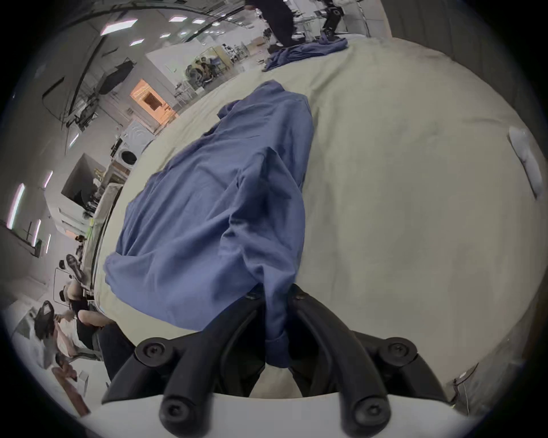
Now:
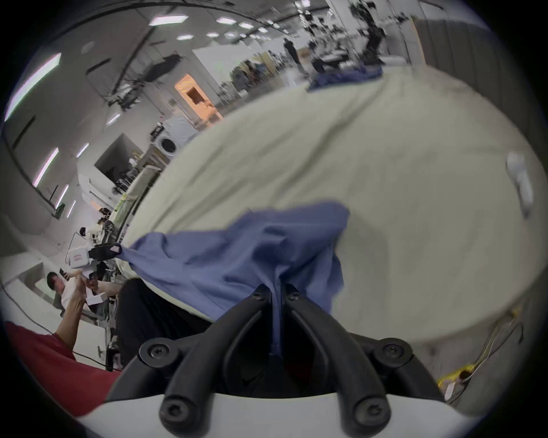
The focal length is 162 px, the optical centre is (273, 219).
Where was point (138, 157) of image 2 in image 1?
[101, 175]
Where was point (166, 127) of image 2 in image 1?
[124, 138]
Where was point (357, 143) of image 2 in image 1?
[337, 115]
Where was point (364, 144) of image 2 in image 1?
[347, 116]
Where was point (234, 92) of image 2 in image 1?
[190, 91]
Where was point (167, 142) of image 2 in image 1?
[127, 154]
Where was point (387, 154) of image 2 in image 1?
[383, 127]
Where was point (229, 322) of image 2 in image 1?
on the gripper
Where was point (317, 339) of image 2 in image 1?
on the gripper
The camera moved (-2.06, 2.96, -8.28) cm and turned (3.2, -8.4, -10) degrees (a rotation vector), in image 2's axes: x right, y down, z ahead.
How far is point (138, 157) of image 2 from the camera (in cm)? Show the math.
Same point in image 1: (101, 175)
Lens distortion: too large to triangulate
Estimated depth ≈ 248.1 cm
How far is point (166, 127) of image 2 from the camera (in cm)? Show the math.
Same point in image 1: (124, 138)
Lens distortion: too large to triangulate
Estimated depth ≈ 208.6 cm
